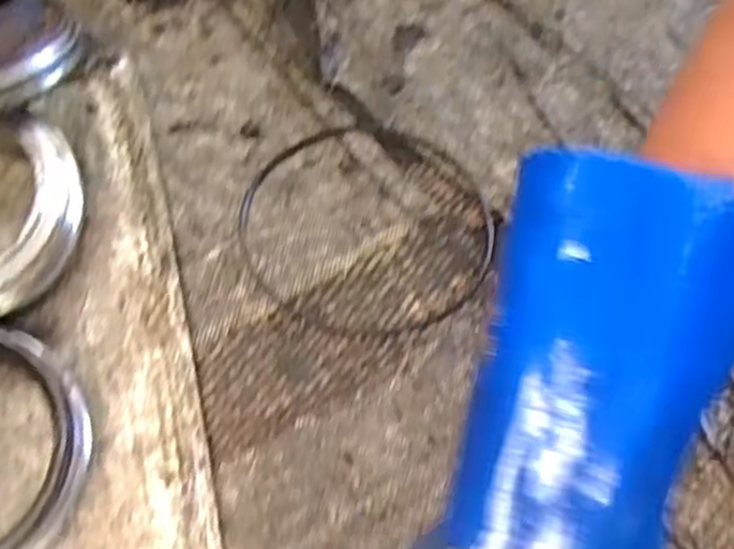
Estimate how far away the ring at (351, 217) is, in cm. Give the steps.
Edge pixels: (238, 230), (496, 230)
Real size: about 17.9 cm
Size in pixels = 496 - 238 = 258 px
Focal length: about 820 px
Distance = focal length * real size / size in pixels = 820 * 17.9 / 258 = 56.9 cm
